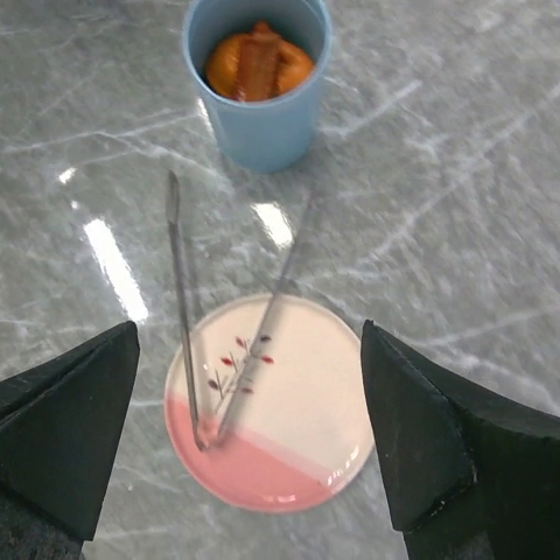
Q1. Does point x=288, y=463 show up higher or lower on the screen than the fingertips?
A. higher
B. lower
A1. B

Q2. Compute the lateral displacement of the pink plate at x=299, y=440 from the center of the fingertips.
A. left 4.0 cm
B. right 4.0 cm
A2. B

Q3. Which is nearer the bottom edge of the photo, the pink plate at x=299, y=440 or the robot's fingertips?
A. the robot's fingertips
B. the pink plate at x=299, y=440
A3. B

